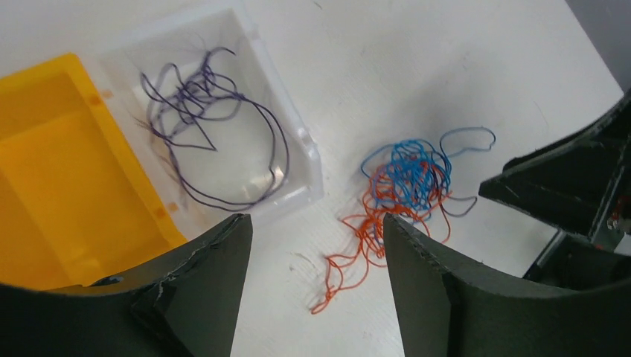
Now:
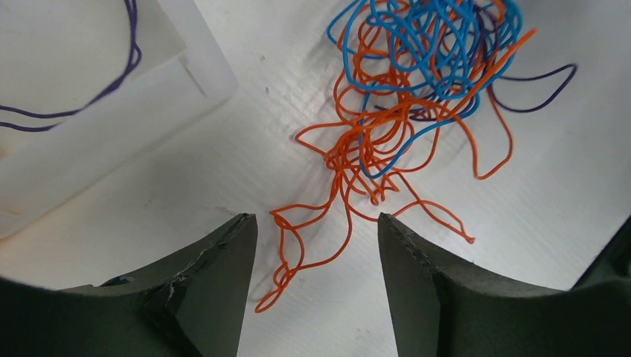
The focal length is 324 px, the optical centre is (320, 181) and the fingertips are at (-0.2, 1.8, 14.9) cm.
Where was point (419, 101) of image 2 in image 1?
[404, 209]
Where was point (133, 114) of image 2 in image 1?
[277, 207]
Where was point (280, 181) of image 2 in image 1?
[331, 242]
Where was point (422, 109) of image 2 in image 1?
[405, 211]
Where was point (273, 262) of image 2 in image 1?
[324, 285]
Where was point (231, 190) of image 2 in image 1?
[306, 244]
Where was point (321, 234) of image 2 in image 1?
[352, 271]
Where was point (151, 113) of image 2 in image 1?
[280, 205]
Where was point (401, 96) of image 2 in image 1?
[396, 205]
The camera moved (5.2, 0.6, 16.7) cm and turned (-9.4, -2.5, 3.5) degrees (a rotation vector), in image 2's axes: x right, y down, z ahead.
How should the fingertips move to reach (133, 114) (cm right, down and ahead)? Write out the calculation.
Same point in image 1: (277, 207)
Lens distortion: small
Without the rotation = (277, 207) rotated by (9.4, 2.5, -3.5) degrees = (291, 156)
Shift in x = 291 − 133 = 158 px
Pixels from centre = 291 − 320 = -29 px
Depth = (focal length × move right − pixels from centre × move ahead) / shift = (324 × 5.2 − (-29) × 16.7) / 158 = (1684.8 − (-484.3)) / 158 = 2169.1 / 158 = 13.7 cm
Right of the camera = (x − centre x) × depth / focal length = (133 − 320) × 13.7 / 324 = -7.9 cm
Down from the camera = (y − centre y) × depth / focal length = (114 − 181) × 13.7 / 324 = -2.8 cm
From the fingertips = (right, down, depth) − fingertips = (-7.9, -2.8, 13.7) − (-0.2, 1.8, 14.9) = (-7.7, -4.6, -1.2) cm
Is that point where the fingertips would close? no
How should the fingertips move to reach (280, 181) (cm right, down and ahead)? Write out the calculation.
Same point in image 1: (331, 242)
Lens distortion: small
Without the rotation = (331, 242) rotated by (9.4, 2.5, -3.5) degrees = (347, 187)
Shift in x = 347 − 280 = 67 px
Pixels from centre = 347 − 320 = 27 px
Depth = (focal length × move right − pixels from centre × move ahead) / shift = (324 × 5.2 − 27 × 16.7) / 67 = (1684.8 − 450.9) / 67 = 1233.9 / 67 = 18.4 cm
Right of the camera = (x − centre x) × depth / focal length = (280 − 320) × 18.4 / 324 = -2.3 cm
Down from the camera = (y − centre y) × depth / focal length = (181 − 181) × 18.4 / 324 = 0.0 cm
From the fingertips = (right, down, depth) − fingertips = (-2.3, 0.0, 18.4) − (-0.2, 1.8, 14.9) = (-2.1, -1.8, 3.5) cm
Is that point where the fingertips would close? no
